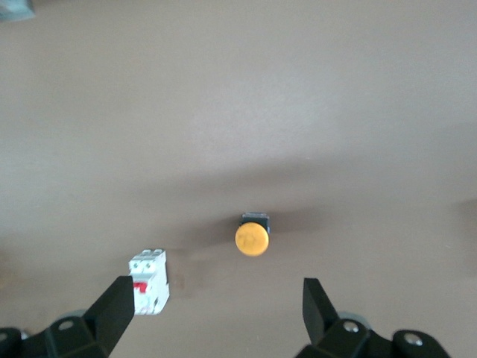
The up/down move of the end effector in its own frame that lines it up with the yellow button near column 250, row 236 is 1 inch down.
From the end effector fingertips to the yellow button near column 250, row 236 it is 7 inches.
